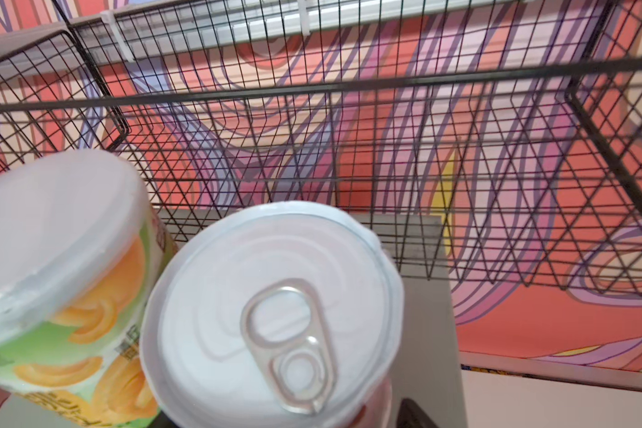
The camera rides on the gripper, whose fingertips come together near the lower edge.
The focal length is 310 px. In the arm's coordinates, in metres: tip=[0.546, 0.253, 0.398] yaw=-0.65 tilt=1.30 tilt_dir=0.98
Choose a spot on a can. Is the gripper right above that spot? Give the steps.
Can: at (273, 327)
Spot straight below the gripper: (280, 417)
Offset right in the picture ≈ 0.004 m
Offset up in the picture ≈ 0.010 m
Picture right, in the arm's axes = (cos(yaw), sin(yaw)) = (cos(-0.65), sin(-0.65)) = (0.796, -0.605)
Picture up, in the arm's axes = (-sin(yaw), cos(yaw)) = (0.605, 0.796)
Move = offset right × picture right + offset up × picture up = 0.004 × (0.796, -0.605) + 0.010 × (0.605, 0.796) = (0.009, 0.006) m
Goal = tip + move = (0.546, 0.253) + (0.009, 0.006) = (0.555, 0.259) m
Length of the move = √(0.009² + 0.006²) = 0.011 m
Lined up (within 0.02 m)? 0.011 < 0.02, so yes
